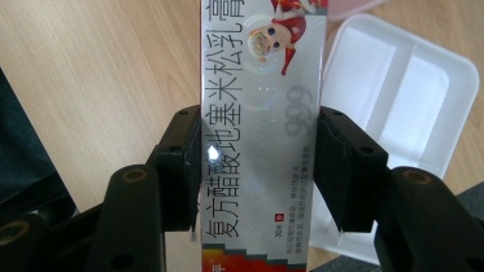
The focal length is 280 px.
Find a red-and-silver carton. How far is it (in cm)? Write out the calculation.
Pixel: (260, 110)
Endpoints: (202, 114), (317, 118)
Size in pixels = √((317 - 202)² + (118 - 114)²) = 115 px
Physical size ≈ 3.8 cm
Distance from the camera = focal length · physical size / size in pixels = 280 · 3.8 / 115 = 9.3 cm
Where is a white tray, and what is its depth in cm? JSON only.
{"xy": [402, 102], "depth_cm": 29.6}
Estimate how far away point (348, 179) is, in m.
0.074
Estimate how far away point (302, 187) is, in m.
0.096
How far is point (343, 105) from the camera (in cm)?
28.8
